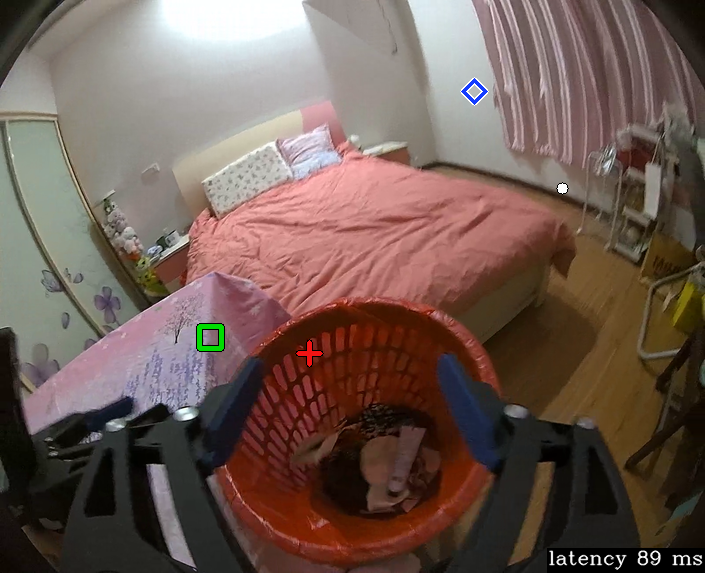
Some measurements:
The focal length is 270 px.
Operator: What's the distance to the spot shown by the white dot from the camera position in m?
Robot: 1.67
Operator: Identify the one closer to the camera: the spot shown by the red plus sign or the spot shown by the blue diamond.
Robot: spot shown by the red plus sign
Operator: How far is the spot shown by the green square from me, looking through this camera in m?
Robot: 0.33
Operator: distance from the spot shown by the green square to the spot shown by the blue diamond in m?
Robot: 2.79
